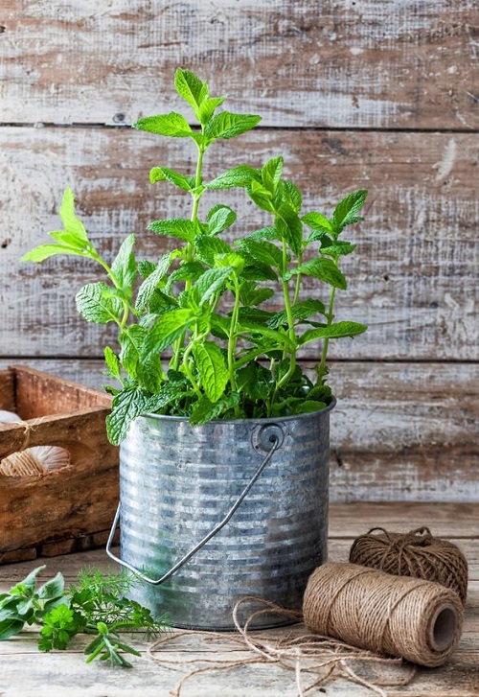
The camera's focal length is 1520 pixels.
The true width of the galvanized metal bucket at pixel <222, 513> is 16.8cm.
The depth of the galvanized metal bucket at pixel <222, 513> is 106.2cm.
